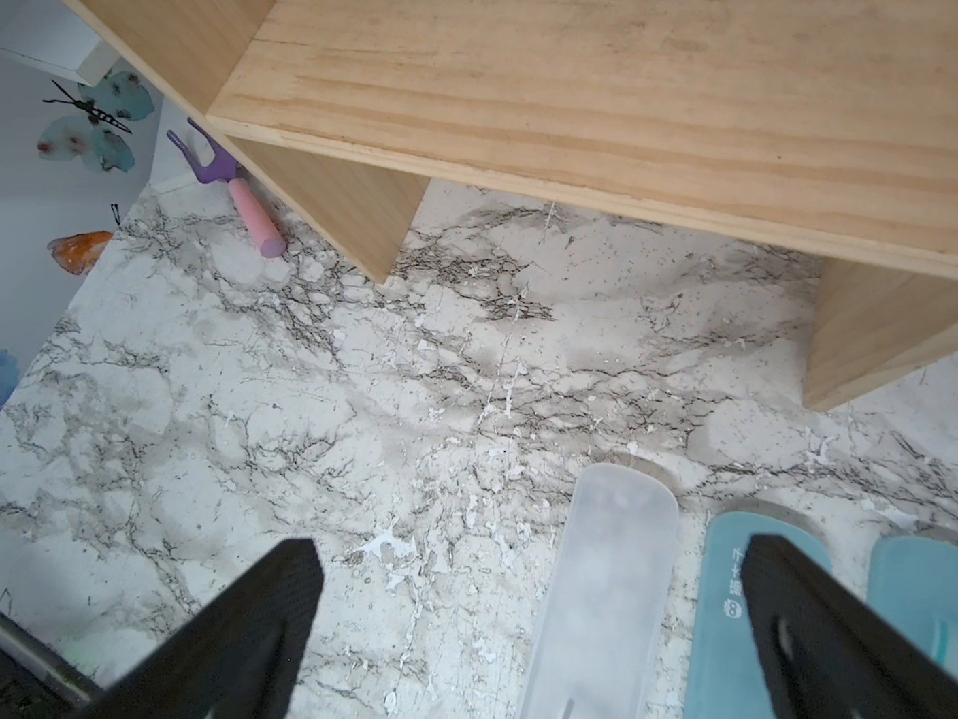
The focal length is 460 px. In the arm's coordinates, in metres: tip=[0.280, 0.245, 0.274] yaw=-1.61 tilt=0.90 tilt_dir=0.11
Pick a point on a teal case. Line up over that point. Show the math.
Teal case: pixel (947, 598)
Where the gripper would land: (585, 542)
Gap right in the image ≈ 0.216 m
Gap up in the image ≈ -0.027 m
Image right, in the arm's axes = (cos(yaw), sin(yaw)) = (cos(-1.61), sin(-1.61)) = (-0.039, -0.999)
Image up, in the arm's axes = (-sin(yaw), cos(yaw)) = (0.999, -0.039)
Move = gap right × image right + gap up × image up = 0.216 × (-0.039, -0.999) + (-0.027) × (0.999, -0.039) = (-0.035, -0.215) m
New position = tip + move = (0.280, 0.245) + (-0.035, -0.215) = (0.245, 0.030) m
Length of the move = √((-0.035)² + (-0.215)²) = 0.218 m
Lined up before the move (within 0.02 m)? 0.218 ≥ 0.02, so no
